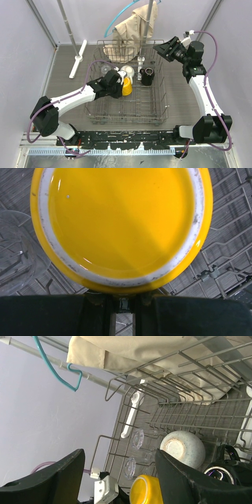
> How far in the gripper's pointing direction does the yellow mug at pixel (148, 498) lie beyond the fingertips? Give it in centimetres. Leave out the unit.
3.4
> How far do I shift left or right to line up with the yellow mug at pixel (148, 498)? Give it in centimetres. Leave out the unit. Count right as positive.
+5.5
